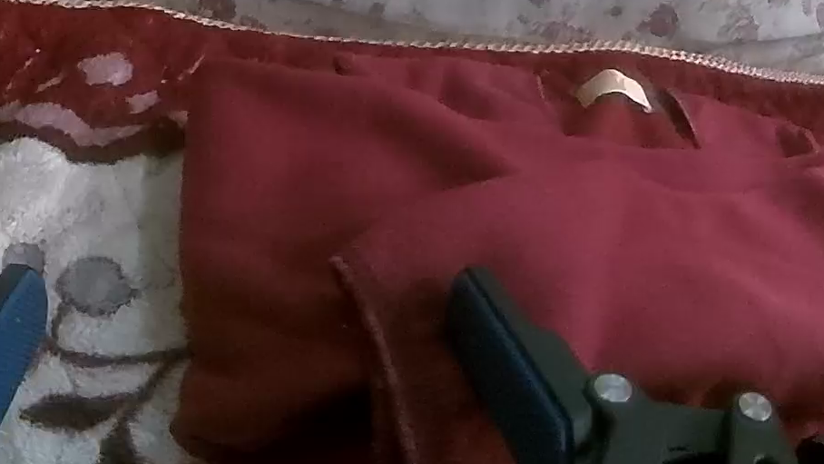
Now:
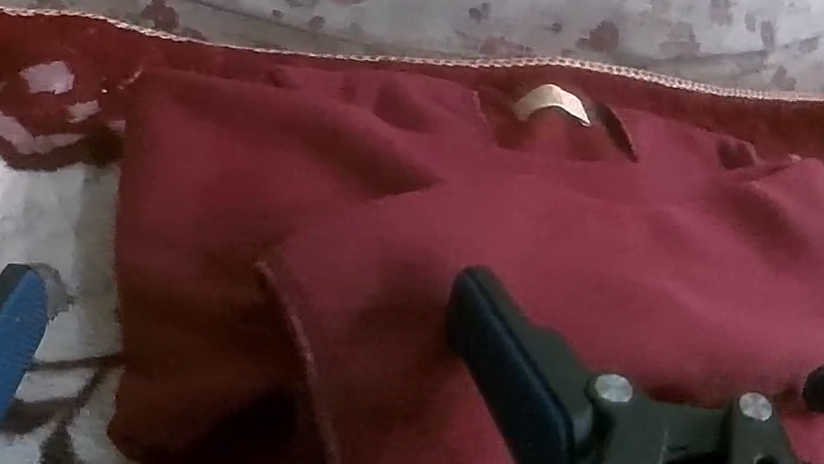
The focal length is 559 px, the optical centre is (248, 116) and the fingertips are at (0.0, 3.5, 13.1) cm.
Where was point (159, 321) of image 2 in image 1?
[226, 316]
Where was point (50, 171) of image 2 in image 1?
[110, 163]
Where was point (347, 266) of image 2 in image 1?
[423, 259]
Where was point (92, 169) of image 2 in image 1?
[152, 161]
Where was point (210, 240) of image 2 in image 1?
[281, 232]
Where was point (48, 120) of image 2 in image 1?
[107, 112]
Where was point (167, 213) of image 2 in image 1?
[234, 205]
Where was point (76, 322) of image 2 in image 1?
[140, 316]
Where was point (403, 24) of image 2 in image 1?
[464, 10]
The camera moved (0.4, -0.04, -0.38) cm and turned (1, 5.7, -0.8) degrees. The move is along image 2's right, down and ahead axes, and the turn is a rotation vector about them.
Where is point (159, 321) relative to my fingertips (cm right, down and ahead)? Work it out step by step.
Same point in image 1: (226, 316)
Lens distortion: small
With the camera's turn undone = (226, 316) rotated by (-1, -5.7, 0.8) degrees = (167, 328)
Shift in x = 167 - 159 = 8 px, too small to triangulate
Depth ≈ 14.6 cm
Right of the camera ≈ -2.5 cm
Down from the camera ≈ 5.7 cm
From the fingertips = (right, down, depth) - fingertips = (-2.5, 5.7, 14.6) - (0.0, 3.5, 13.1) = (-2.5, 2.2, 1.5) cm
Between the fingers? no
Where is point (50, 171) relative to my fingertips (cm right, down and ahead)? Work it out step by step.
Same point in image 1: (110, 163)
Lens distortion: small
With the camera's turn undone = (110, 163) rotated by (-1, -5.7, 0.8) degrees = (48, 172)
Shift in x = 48 - 50 = -2 px, too small to triangulate
Depth ≈ 23.2 cm
Right of the camera ≈ -8.6 cm
Down from the camera ≈ 2.4 cm
From the fingertips = (right, down, depth) - fingertips = (-8.6, 2.4, 23.2) - (0.0, 3.5, 13.1) = (-8.6, -1.1, 10.1) cm
Between the fingers? no
